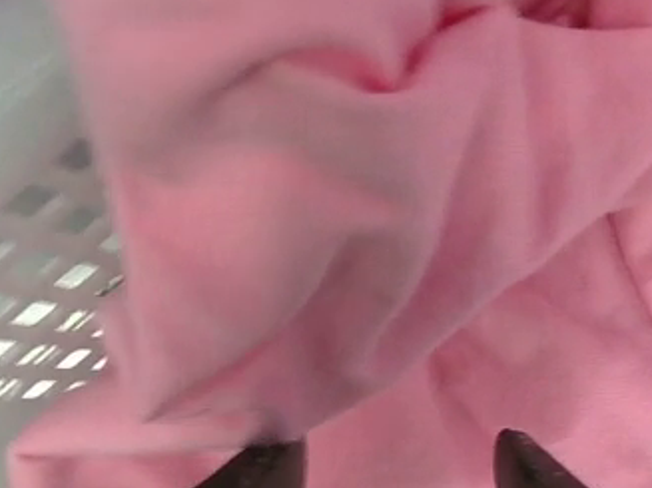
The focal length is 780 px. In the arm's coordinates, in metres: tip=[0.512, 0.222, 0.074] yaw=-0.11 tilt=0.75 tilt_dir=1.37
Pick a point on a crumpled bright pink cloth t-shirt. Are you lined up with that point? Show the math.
Crumpled bright pink cloth t-shirt: pixel (565, 186)
Going straight down, the gripper lands at: (388, 421)
Gap right in the picture ≈ 0.025 m
Gap up in the picture ≈ 0.049 m
Picture right, in the arm's axes = (cos(yaw), sin(yaw)) = (cos(-0.11), sin(-0.11)) = (0.994, -0.110)
Picture up, in the arm's axes = (-sin(yaw), cos(yaw)) = (0.110, 0.994)
Move = gap right × picture right + gap up × picture up = 0.025 × (0.994, -0.110) + 0.049 × (0.110, 0.994) = (0.030, 0.046) m
Goal = tip + move = (0.512, 0.222) + (0.030, 0.046) = (0.542, 0.268) m
Length of the move = √(0.030² + 0.046²) = 0.055 m
Lined up (within 0.02 m)? 0.055 ≥ 0.02, so no
